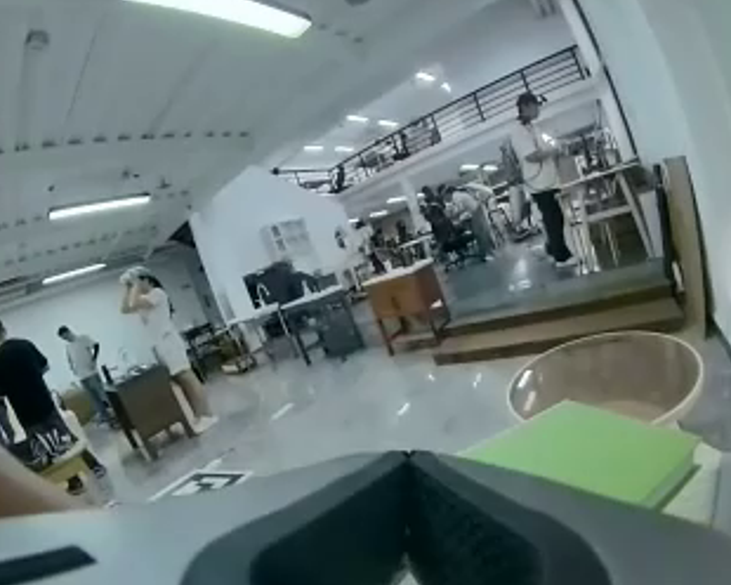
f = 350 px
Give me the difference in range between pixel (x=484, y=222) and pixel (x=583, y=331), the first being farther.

7.6 ft

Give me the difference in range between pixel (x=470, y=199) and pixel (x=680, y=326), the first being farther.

8.9 ft

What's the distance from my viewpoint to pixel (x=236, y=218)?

16.0 ft

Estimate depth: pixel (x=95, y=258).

16.0 ft

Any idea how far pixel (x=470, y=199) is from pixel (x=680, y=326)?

10.2 ft

